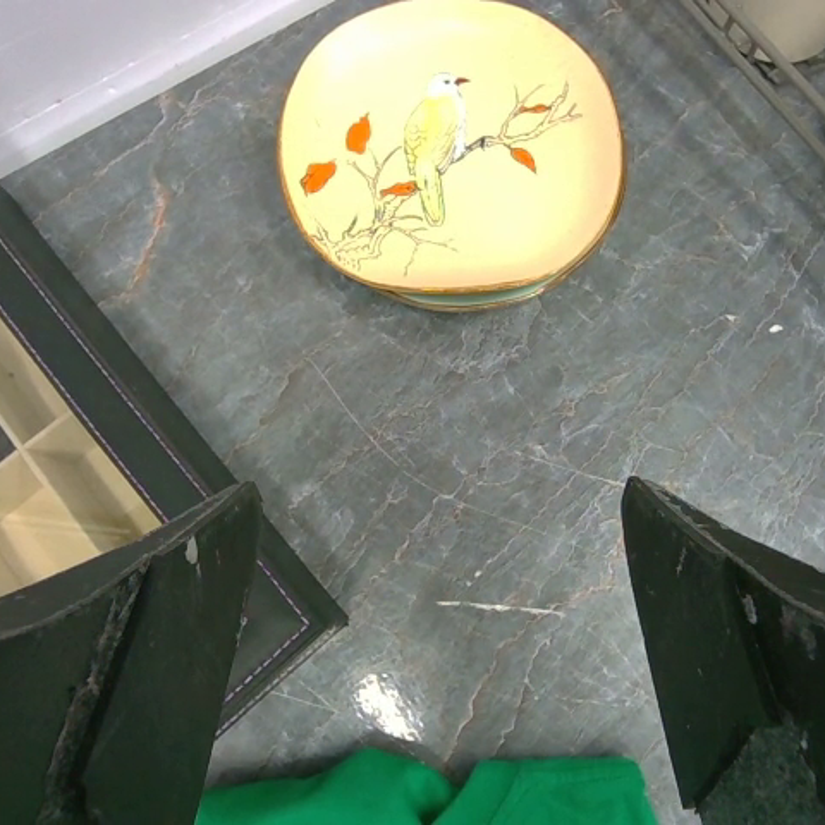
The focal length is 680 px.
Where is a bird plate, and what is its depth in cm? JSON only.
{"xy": [451, 145], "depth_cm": 40.5}
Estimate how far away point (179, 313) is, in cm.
40.1
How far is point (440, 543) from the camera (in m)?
0.370
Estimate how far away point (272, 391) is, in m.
0.390
